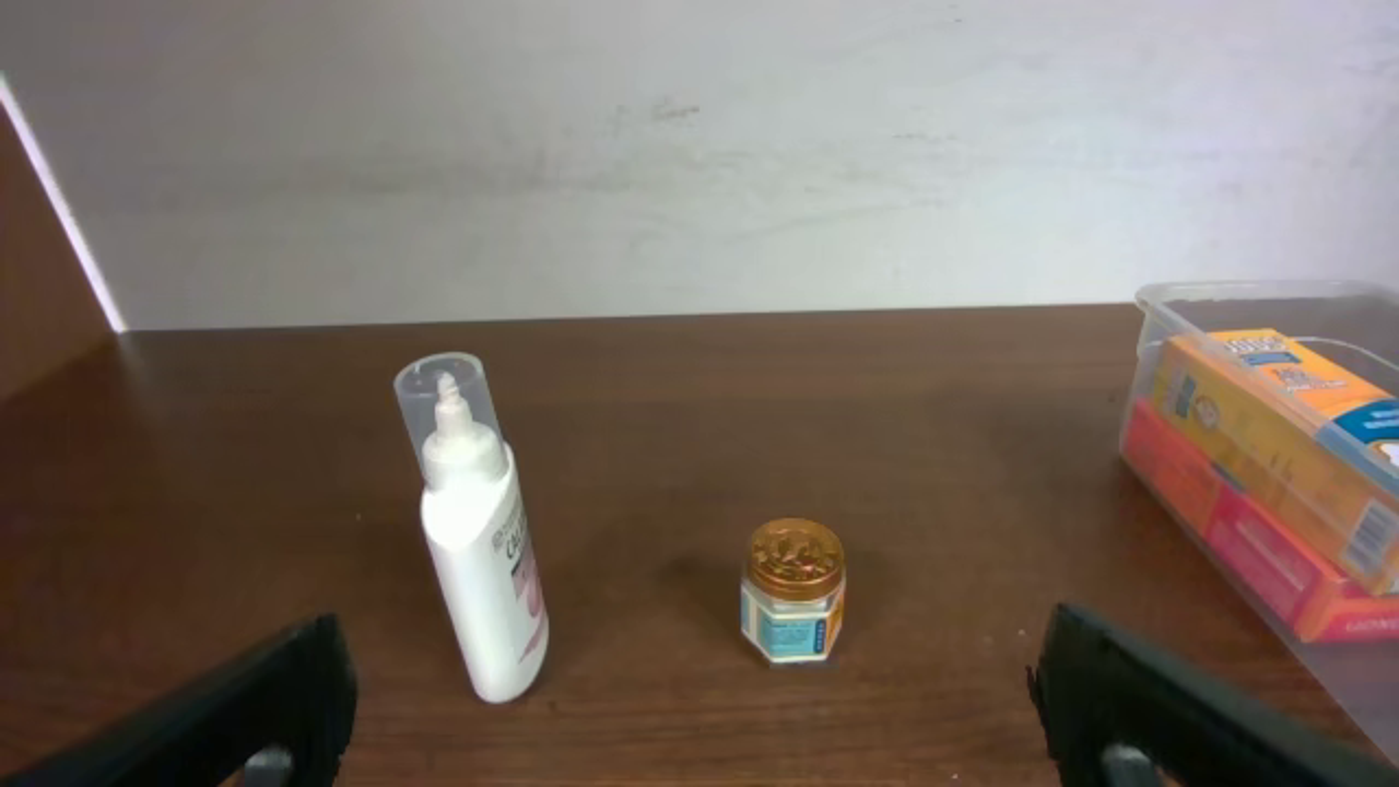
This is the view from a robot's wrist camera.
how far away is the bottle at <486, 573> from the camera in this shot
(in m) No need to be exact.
0.25 m
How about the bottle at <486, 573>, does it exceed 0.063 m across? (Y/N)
N
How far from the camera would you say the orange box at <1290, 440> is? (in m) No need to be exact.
0.29 m
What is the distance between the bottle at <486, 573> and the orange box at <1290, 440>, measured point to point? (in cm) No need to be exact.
33 cm
